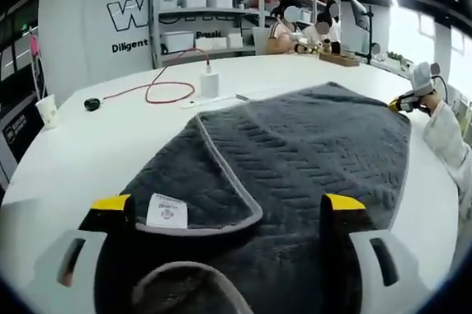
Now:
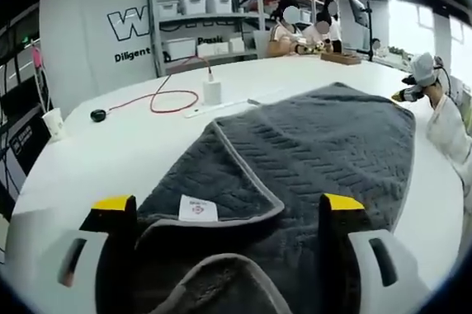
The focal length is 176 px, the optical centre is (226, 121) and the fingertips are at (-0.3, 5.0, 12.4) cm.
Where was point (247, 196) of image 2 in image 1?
[224, 198]
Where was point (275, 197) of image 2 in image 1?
[253, 201]
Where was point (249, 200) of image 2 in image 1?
[225, 202]
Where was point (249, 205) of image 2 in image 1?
[225, 208]
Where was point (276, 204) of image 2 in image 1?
[253, 210]
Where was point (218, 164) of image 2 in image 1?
[196, 161]
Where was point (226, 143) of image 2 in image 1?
[207, 139]
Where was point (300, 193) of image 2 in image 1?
[284, 197]
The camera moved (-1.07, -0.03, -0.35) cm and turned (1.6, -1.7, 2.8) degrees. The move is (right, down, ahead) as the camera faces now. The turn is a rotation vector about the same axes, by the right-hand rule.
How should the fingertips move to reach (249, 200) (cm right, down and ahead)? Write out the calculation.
Same point in image 1: (225, 202)
Lens distortion: too large to triangulate
Depth: about 16.0 cm
Right of the camera: about 2.3 cm
Down from the camera: about 7.9 cm
Offset = (right, down, depth) - fingertips = (2.3, 7.9, 16.0) - (-0.3, 5.0, 12.4) = (2.6, 2.9, 3.6) cm
Between the fingers? no
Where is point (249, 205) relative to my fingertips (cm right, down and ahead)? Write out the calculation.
Same point in image 1: (225, 208)
Lens distortion: too large to triangulate
Depth: about 15.6 cm
Right of the camera: about 2.2 cm
Down from the camera: about 8.2 cm
Offset = (right, down, depth) - fingertips = (2.2, 8.2, 15.6) - (-0.3, 5.0, 12.4) = (2.5, 3.2, 3.2) cm
Between the fingers? no
